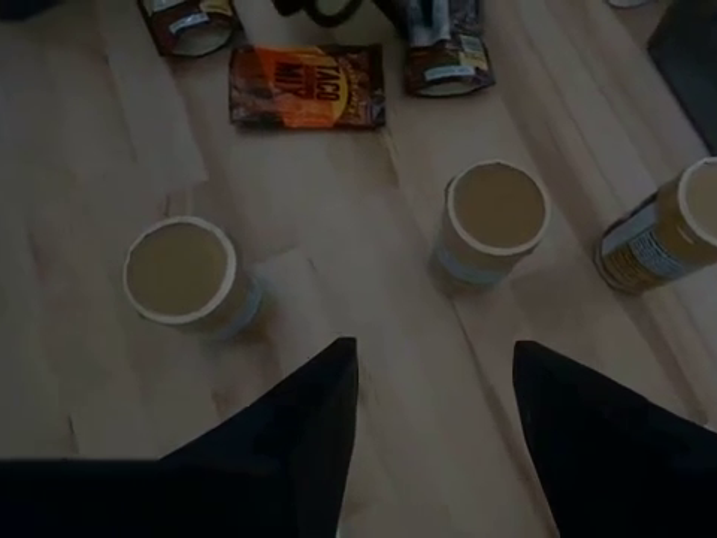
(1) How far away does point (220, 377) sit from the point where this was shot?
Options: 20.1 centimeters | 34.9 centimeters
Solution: 34.9 centimeters
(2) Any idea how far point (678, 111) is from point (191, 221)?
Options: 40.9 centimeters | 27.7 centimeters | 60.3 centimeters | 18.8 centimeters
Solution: 40.9 centimeters
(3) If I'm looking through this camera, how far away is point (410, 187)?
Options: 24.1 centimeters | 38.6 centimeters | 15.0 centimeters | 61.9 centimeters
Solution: 38.6 centimeters
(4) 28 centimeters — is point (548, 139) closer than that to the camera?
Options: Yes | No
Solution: No
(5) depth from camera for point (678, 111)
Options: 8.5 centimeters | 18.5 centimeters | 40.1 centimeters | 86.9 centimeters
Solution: 40.1 centimeters
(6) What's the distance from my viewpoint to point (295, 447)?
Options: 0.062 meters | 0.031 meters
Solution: 0.062 meters
